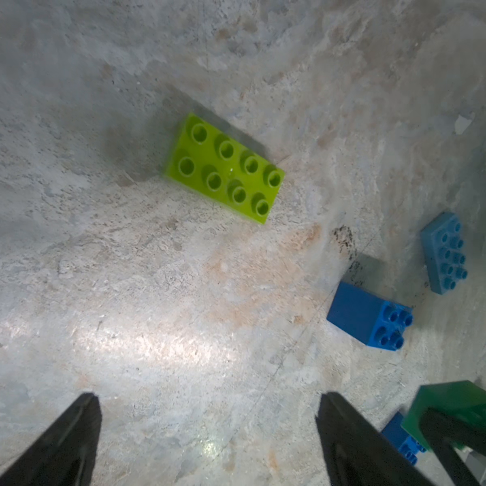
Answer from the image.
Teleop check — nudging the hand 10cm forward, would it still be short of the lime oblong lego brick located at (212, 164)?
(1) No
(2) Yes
(1)
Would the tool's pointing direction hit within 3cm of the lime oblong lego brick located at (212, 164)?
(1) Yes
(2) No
(2)
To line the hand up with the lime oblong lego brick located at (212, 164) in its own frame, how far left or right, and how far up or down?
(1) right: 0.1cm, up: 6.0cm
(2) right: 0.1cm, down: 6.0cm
(1)
